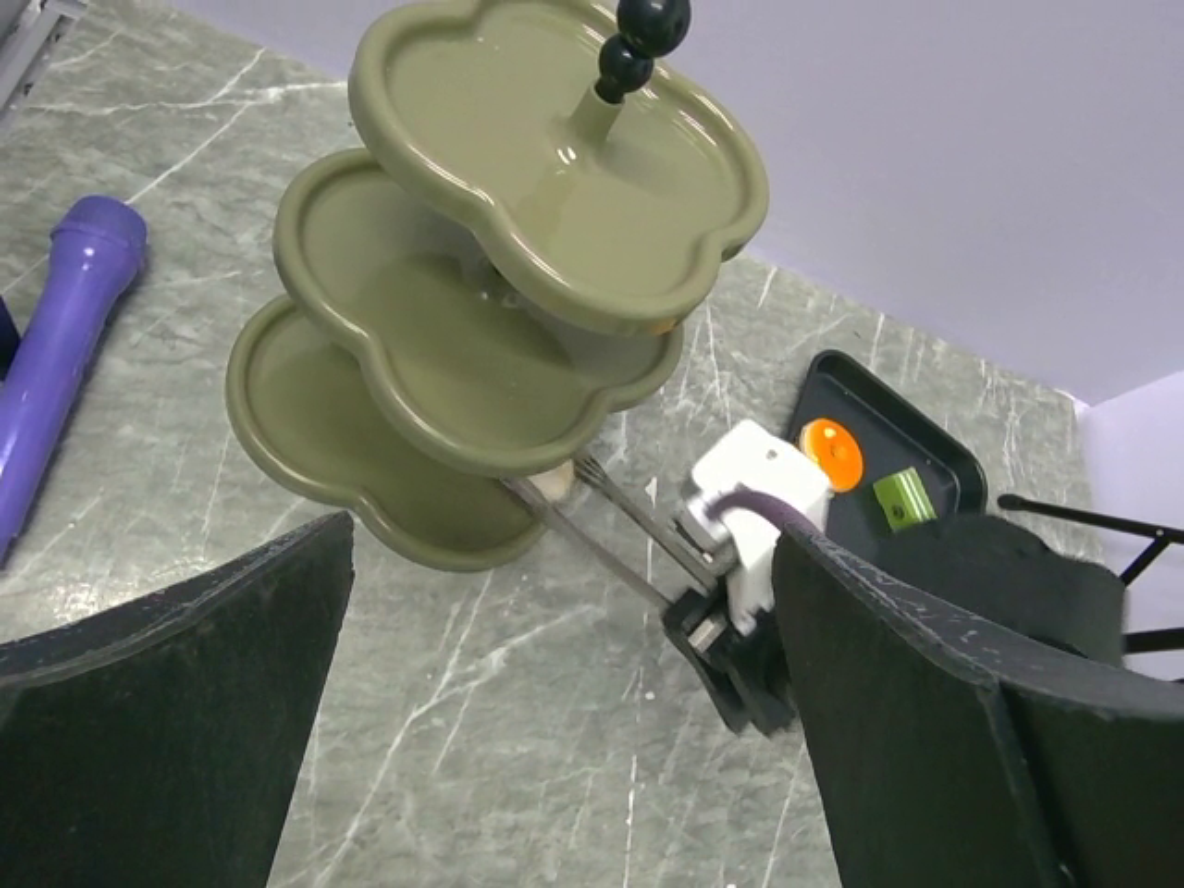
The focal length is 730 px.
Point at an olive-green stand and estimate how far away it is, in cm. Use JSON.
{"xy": [370, 454], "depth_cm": 49.9}
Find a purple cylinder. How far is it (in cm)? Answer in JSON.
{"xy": [65, 315], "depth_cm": 42.0}
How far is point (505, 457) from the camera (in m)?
0.370
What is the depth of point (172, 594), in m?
0.100
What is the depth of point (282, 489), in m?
0.473
